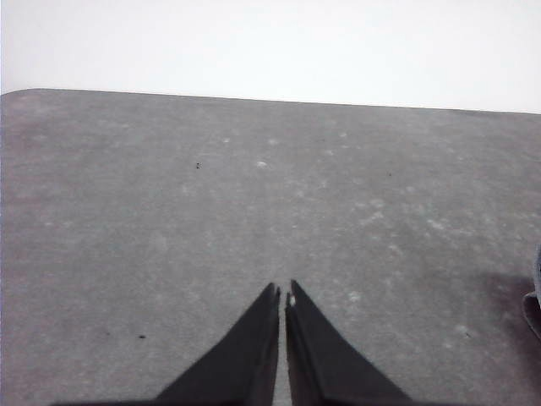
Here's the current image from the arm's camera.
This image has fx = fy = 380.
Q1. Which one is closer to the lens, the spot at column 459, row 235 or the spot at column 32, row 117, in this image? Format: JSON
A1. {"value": "spot at column 459, row 235"}

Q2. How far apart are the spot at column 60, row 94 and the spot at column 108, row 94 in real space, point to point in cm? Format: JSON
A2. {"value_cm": 7.6}

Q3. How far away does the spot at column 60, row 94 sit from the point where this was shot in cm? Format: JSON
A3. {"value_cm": 66.0}

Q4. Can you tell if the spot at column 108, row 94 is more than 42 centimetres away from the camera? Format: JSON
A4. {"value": true}

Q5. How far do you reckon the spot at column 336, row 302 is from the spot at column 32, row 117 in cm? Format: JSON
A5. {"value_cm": 52.4}

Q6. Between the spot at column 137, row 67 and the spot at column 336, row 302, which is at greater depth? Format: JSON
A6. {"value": "spot at column 137, row 67"}

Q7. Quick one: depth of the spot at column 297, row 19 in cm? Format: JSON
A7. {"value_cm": 64.1}

